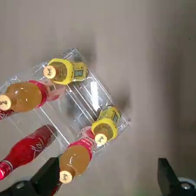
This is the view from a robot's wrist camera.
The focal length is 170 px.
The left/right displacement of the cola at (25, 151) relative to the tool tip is 18 cm to the left.
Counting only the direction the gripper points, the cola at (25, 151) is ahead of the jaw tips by 17 cm.
